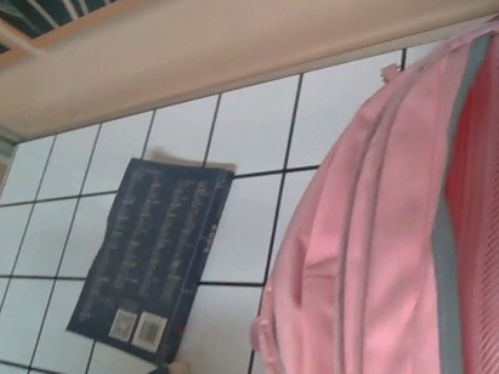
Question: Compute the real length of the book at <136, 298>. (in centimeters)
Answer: 18.3 centimeters

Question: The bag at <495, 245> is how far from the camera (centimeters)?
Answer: 18.5 centimeters

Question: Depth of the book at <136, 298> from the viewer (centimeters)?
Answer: 44.3 centimeters

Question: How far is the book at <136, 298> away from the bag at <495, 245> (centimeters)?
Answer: 35.4 centimeters

